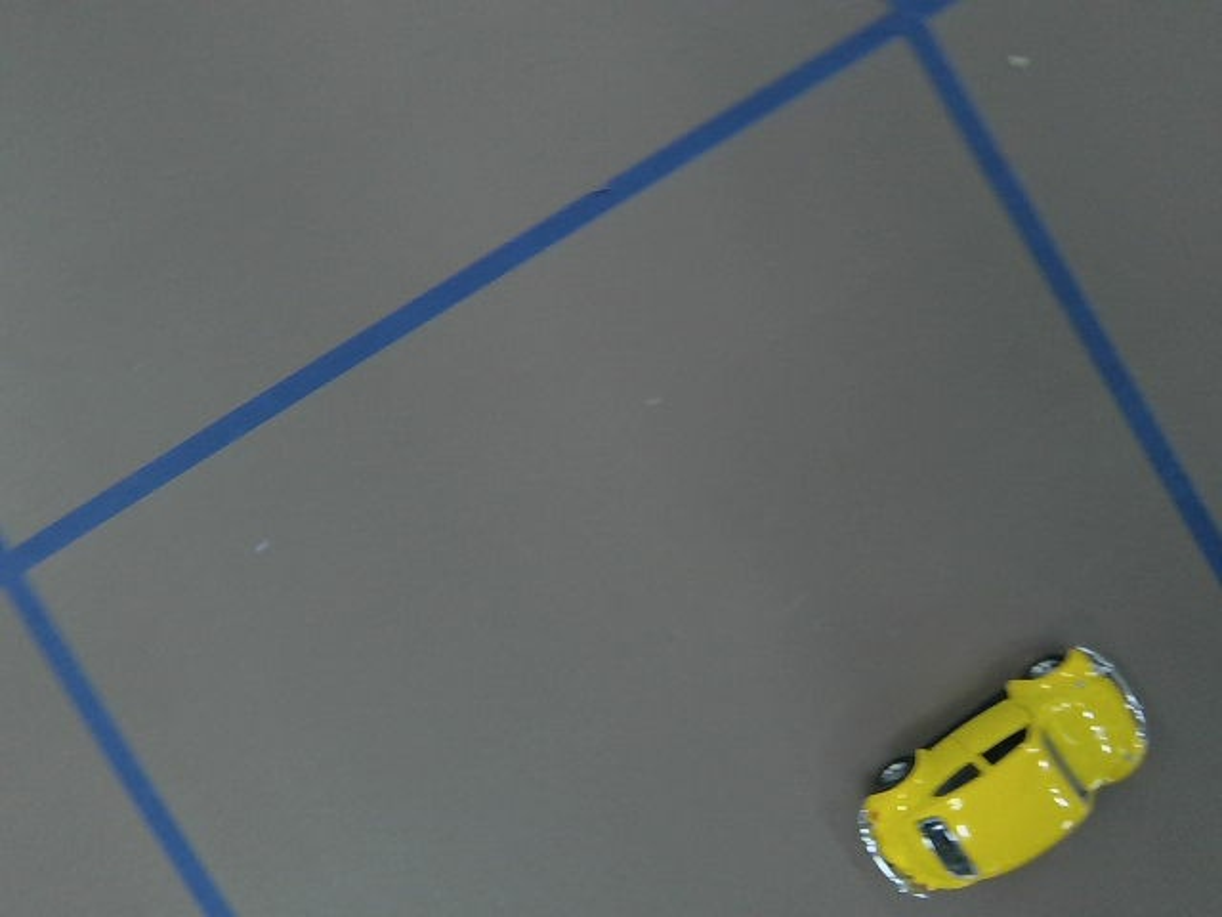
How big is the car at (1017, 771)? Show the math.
Actual span ≈ 11.8 cm
Edge pixels: (878, 868), (1132, 692)
Span in pixels = √((1132 − 878)² + (868 − 692)²) = 309 px
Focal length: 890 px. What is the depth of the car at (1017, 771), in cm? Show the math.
Depth = focal length × actual span ÷ span in pixels = 890 × 11.8 ÷ 309 = 34.0 cm
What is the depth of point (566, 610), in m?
0.346
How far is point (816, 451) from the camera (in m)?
0.346
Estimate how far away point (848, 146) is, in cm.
34.4
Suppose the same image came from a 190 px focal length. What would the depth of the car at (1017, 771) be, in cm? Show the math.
Depth = focal length × actual span ÷ span in pixels = 190 × 11.8 ÷ 309 = 7.3 cm
